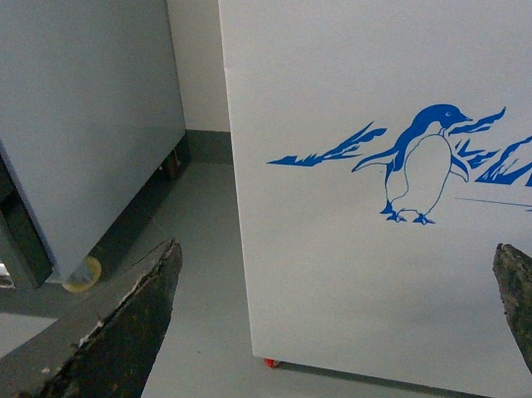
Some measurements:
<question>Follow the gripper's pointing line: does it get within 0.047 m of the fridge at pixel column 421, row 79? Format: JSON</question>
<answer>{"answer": false}</answer>
